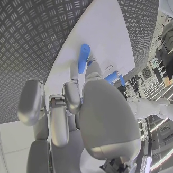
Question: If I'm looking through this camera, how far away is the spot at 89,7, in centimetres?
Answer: around 6.8 centimetres

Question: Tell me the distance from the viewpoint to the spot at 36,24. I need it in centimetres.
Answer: around 5.9 centimetres

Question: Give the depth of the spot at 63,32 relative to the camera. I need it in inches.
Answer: around 3.3 inches

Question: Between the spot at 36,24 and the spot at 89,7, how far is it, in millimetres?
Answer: around 66 millimetres

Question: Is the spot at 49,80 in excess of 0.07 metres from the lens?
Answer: yes

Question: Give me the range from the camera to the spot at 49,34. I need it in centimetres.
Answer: around 7.8 centimetres

